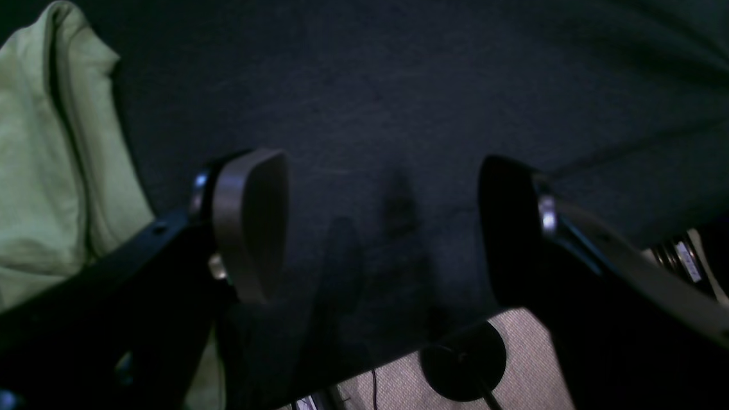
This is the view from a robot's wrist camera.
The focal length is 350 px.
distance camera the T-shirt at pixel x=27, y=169 17.5 cm
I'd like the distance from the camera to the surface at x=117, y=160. 17.5 cm
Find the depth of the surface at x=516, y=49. 17.9 cm
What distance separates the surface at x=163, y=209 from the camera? 17.6 cm
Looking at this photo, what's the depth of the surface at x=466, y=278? 17.0 cm
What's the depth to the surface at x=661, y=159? 17.4 cm
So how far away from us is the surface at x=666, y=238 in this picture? 17.0 cm
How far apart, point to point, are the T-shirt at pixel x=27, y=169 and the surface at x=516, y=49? 25.0 cm
